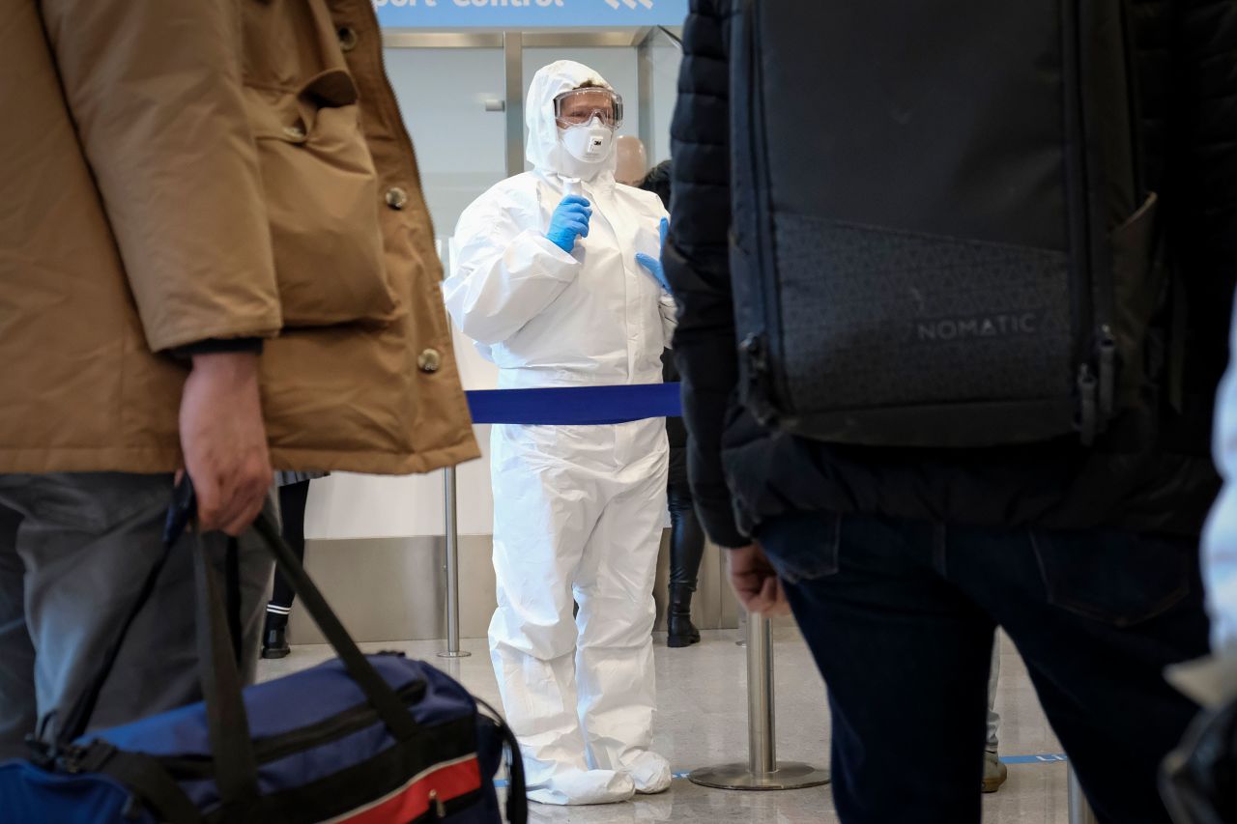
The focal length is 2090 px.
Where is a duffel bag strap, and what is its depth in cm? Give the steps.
Position in the image: (223, 688)
Endpoints: (195, 520), (240, 814)
Size in the image = sqrt((240 - 195)^2 + (814 - 520)^2) = 297 px
Actual size ≈ 40.4 cm
Distance from the camera = focal length * actual size / size in the image = 2090 * 40.4 / 297 = 284.3 cm
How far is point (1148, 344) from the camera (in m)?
2.760
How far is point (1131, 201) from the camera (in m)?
2.750
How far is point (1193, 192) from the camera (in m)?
2.784
